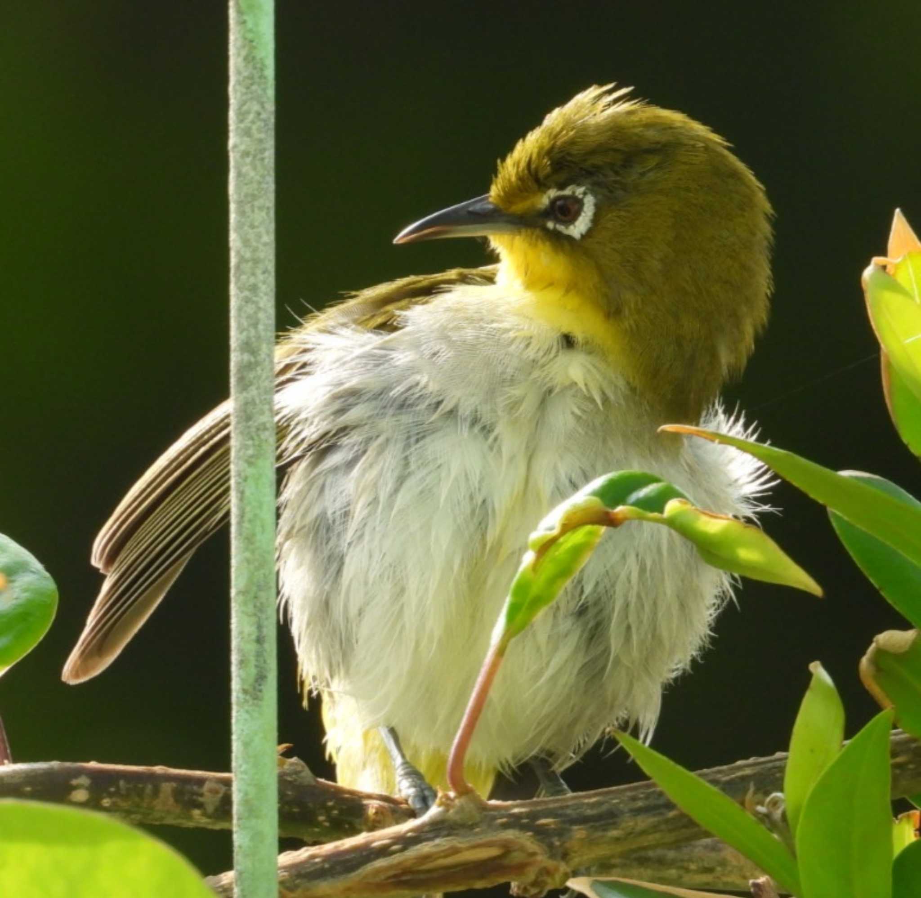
Input: What is the depth value of the perched bird at (494, 450) in millimeters? No need to be exact.
Output: Roughly 199mm
Input: Can the hand, opened 100mm, get around the perched bird at (494, 450)? Return a boolean.
Output: True
